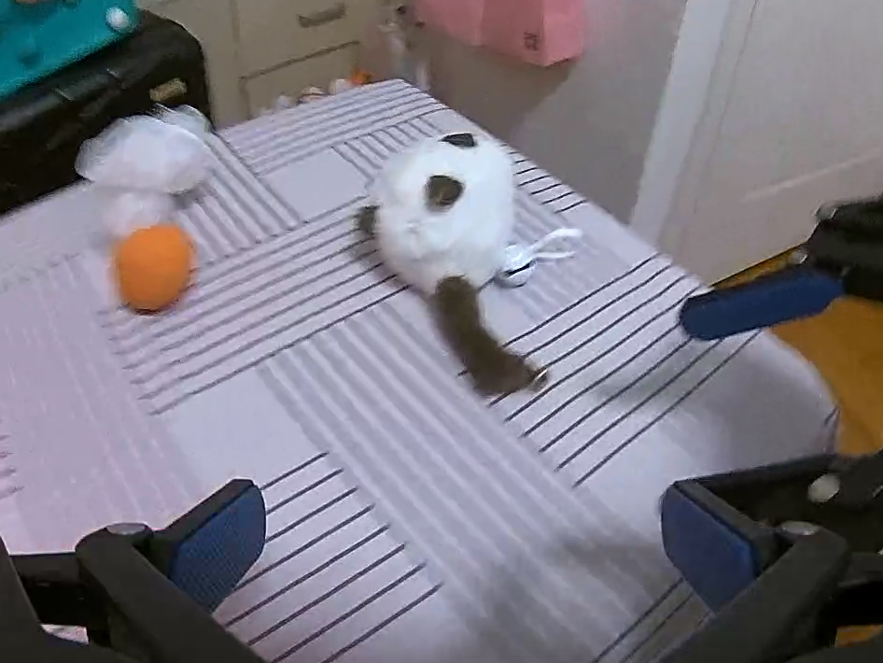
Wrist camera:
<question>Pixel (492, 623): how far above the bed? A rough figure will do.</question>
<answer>approximately 0 inches</answer>
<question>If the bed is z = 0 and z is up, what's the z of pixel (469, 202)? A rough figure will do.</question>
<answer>approximately 2 inches</answer>
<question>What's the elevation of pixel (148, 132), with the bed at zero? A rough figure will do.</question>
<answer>approximately 2 inches</answer>
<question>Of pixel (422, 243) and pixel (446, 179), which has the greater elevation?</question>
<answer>pixel (446, 179)</answer>
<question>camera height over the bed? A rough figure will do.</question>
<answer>approximately 10 inches</answer>
